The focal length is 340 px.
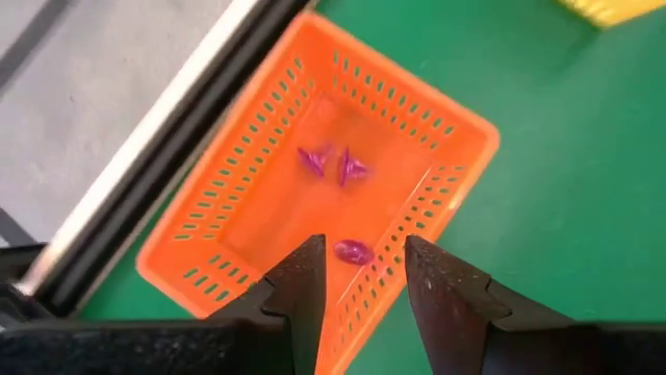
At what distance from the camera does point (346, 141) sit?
21.1 cm

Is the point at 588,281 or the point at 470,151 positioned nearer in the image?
the point at 470,151

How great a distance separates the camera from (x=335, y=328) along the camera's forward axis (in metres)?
0.189

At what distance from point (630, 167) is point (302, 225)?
0.202 m

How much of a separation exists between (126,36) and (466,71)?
1.031m

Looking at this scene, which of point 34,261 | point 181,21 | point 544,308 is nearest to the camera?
point 544,308

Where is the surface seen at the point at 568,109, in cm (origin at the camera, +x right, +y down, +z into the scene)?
(14.3, -4.9, 20.5)

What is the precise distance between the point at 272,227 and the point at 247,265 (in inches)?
1.12

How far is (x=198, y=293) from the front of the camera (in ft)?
0.554

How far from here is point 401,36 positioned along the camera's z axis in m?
0.215

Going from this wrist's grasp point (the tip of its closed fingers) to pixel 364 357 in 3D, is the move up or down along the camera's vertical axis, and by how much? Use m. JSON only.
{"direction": "down", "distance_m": 0.086}

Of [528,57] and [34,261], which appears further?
[34,261]

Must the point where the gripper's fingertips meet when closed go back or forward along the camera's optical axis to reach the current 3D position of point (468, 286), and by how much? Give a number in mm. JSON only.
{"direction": "back", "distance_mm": 39}

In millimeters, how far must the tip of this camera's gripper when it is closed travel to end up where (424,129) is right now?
97

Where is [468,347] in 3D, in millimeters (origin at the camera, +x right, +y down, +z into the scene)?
(26, 31, 66)

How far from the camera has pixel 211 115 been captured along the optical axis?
0.705 ft

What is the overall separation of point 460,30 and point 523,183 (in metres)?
0.104

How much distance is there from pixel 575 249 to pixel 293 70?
0.643ft

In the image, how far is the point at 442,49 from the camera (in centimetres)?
21.2

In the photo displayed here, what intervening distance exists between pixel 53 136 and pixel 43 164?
0.082 metres

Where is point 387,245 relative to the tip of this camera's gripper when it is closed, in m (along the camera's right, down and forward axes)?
(0.020, 0.013, 0.089)

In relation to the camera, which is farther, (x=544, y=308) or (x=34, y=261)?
(x=34, y=261)

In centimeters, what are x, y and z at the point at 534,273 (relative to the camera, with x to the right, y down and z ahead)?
(12.1, 5.0, 20.3)

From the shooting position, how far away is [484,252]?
0.676 feet

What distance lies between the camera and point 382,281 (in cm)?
17.0

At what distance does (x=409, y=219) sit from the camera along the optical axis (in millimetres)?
195

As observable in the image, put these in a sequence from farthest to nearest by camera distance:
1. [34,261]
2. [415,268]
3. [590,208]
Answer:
1. [34,261]
2. [590,208]
3. [415,268]
